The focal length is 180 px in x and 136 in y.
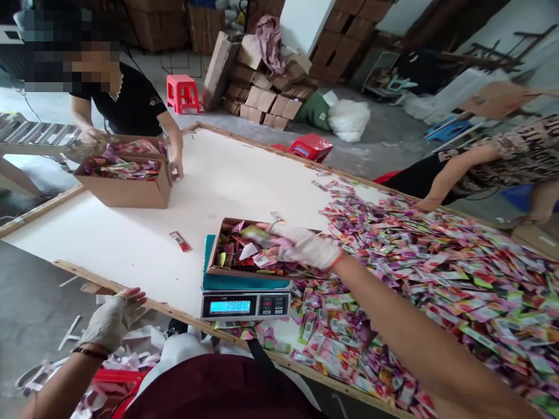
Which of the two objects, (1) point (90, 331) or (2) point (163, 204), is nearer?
(1) point (90, 331)

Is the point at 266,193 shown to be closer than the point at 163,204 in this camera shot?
No

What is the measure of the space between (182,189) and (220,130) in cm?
68.8

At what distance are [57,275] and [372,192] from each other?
6.794ft

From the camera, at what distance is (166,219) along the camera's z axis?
66.6 centimetres

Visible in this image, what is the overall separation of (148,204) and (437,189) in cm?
136.1

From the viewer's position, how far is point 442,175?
1.073m

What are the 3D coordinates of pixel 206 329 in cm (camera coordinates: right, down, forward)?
(-20.9, 45.9, 49.0)

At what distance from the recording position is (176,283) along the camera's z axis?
550 millimetres

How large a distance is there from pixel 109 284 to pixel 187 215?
1.299 ft

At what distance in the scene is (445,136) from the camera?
3.859 meters

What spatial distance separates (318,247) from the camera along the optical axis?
12.69 inches

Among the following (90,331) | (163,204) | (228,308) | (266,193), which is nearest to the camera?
(90,331)

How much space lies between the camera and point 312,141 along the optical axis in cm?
175.6

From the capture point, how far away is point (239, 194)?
0.925 m

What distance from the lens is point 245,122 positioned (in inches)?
94.86

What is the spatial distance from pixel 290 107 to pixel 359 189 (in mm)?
1842

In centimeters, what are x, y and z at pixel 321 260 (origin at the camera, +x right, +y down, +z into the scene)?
(6.4, 10.9, 31.6)

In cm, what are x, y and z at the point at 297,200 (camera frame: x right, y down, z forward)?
(8.6, -6.4, 102.3)

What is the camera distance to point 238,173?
101.4 cm

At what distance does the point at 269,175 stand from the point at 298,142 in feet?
2.921

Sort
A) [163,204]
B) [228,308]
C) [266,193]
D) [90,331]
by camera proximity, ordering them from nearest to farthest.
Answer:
[90,331], [228,308], [163,204], [266,193]
